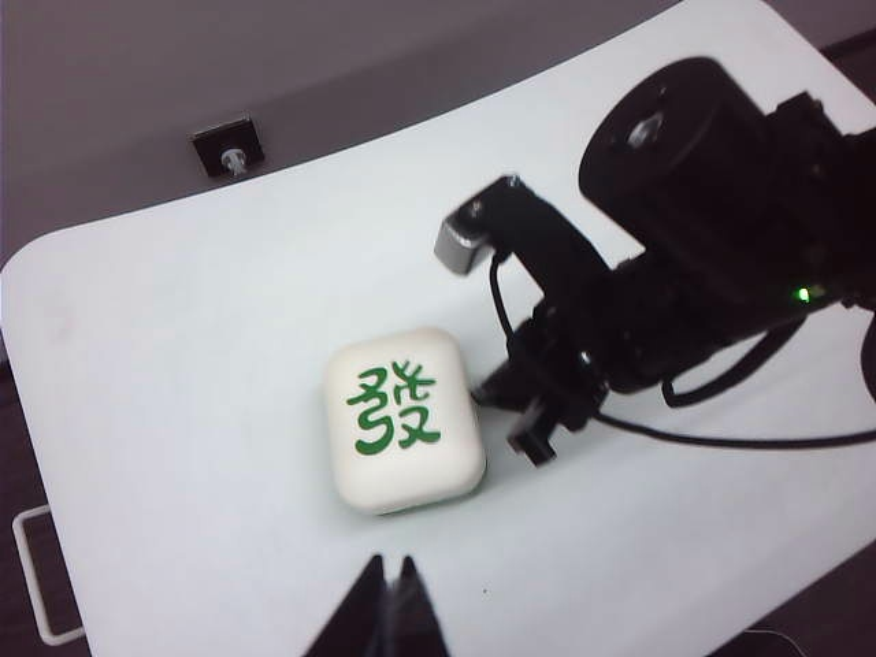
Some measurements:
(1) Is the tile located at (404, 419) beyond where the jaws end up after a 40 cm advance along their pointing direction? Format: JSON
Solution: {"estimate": false}
